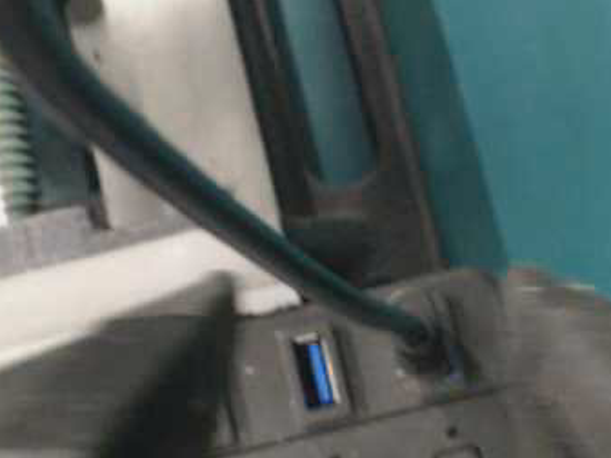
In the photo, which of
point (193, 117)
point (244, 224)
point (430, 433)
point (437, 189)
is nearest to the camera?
point (244, 224)

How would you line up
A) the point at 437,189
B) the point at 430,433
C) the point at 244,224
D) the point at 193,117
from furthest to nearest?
the point at 437,189 > the point at 193,117 > the point at 430,433 > the point at 244,224

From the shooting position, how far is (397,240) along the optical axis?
0.26 metres

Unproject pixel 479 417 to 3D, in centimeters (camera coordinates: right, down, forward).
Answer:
(3.0, 3.2, 20.2)

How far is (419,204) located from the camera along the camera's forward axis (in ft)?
0.84

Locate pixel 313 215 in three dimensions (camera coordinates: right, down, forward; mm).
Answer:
(2, -3, 256)

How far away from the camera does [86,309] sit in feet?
0.69

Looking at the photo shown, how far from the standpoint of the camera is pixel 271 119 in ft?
0.83

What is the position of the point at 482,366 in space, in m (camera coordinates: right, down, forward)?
(0.031, 0.024, 0.204)

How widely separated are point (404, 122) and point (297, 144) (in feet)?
0.08

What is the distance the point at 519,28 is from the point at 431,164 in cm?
3.8

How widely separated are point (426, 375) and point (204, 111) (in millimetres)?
79

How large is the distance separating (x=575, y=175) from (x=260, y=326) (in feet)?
0.31

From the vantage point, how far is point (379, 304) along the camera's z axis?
0.473 feet

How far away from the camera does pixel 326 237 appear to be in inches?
9.75

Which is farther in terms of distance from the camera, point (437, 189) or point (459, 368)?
point (437, 189)

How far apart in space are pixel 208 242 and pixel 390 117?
0.07m

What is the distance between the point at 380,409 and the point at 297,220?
0.183ft

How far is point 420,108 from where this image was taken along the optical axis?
0.27 meters

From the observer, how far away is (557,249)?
263mm

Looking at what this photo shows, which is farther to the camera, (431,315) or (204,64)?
(204,64)

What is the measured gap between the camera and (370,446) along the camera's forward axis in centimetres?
20.2

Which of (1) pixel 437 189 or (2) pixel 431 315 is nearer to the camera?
(2) pixel 431 315
